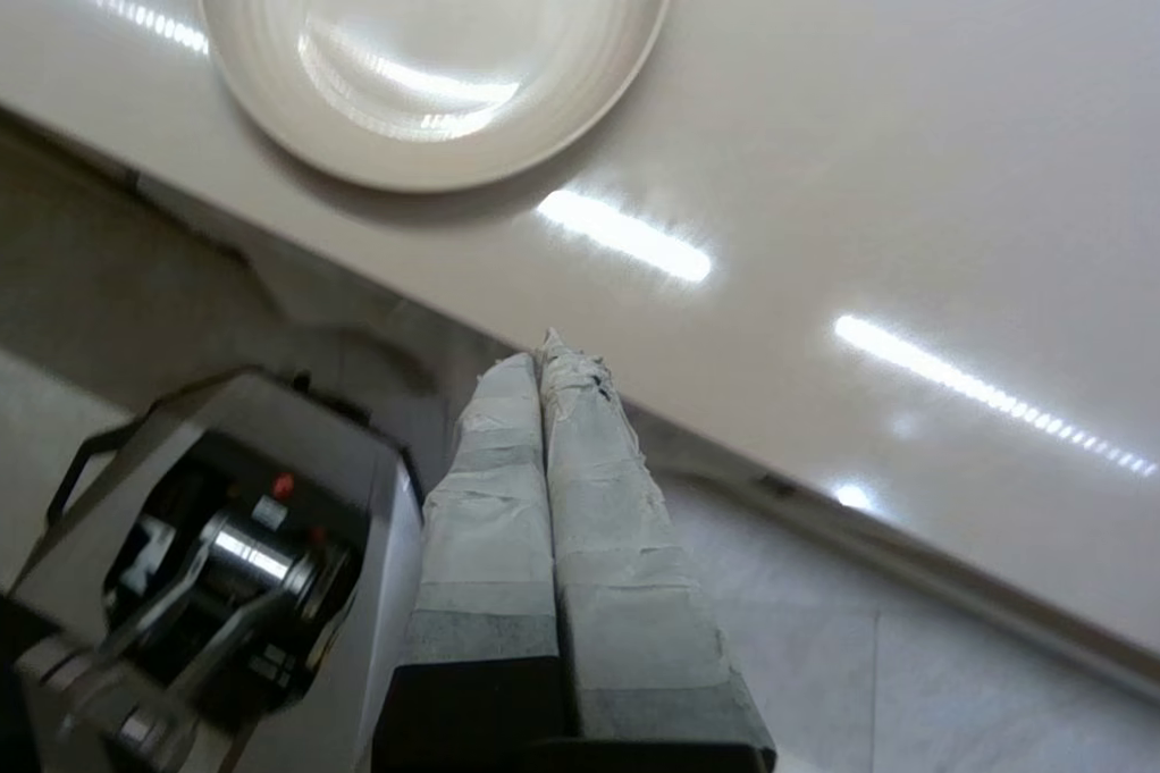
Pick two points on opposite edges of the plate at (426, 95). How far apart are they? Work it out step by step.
True size ≈ 16.9 cm
Edge pixels: (234, 95), (620, 95)
Size in pixels = 620 − 234 = 386 px
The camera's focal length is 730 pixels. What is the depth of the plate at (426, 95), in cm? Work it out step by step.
Depth = focal length × true size ÷ size in pixels = 730 × 16.9 ÷ 386 = 32.0 cm
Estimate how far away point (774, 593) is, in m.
1.18
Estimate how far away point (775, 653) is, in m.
1.19
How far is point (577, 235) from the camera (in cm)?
32.6
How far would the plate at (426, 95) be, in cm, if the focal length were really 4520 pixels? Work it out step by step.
Depth = focal length × true size ÷ size in pixels = 4520 × 16.9 ÷ 386 = 197.9 cm
